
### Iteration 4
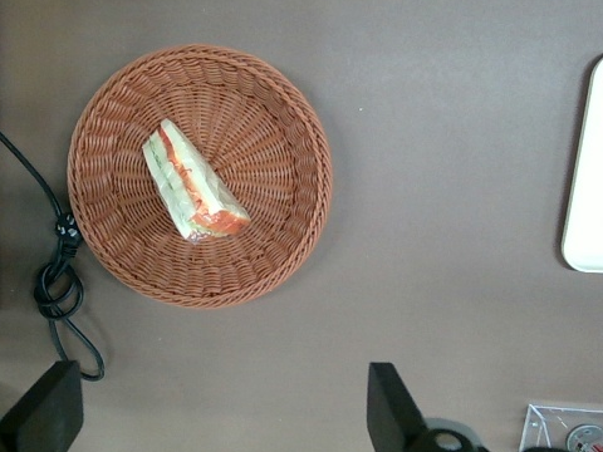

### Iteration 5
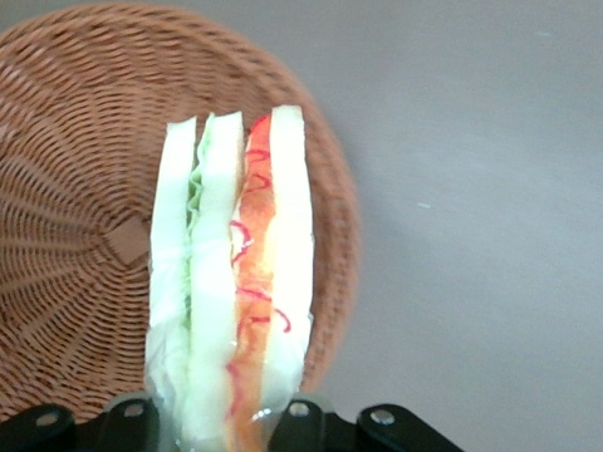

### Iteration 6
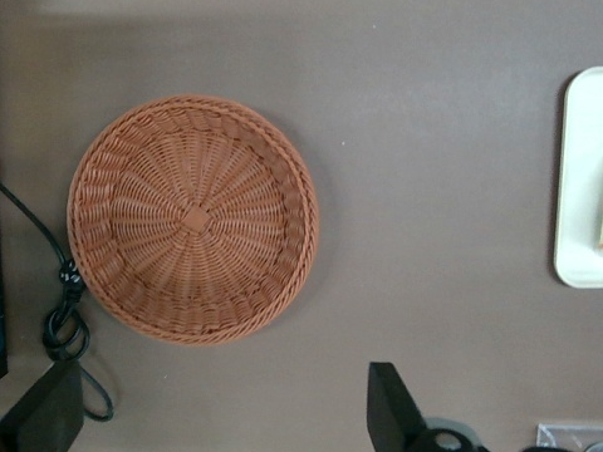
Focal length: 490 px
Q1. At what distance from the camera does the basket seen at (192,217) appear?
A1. about 596mm

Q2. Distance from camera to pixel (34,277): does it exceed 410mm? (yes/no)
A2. yes

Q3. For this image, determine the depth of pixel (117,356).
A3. about 636mm

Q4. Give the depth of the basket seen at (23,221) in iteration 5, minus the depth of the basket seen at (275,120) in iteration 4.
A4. -235mm

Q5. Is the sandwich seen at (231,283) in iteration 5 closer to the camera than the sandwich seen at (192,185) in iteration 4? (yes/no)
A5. yes

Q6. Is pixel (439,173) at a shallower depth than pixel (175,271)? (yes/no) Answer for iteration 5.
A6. no

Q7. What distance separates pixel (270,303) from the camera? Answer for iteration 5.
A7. about 131mm

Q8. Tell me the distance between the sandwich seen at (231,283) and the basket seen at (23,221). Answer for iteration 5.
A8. about 257mm

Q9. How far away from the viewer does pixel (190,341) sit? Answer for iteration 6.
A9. about 577mm

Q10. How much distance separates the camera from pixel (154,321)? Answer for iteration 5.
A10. about 129mm

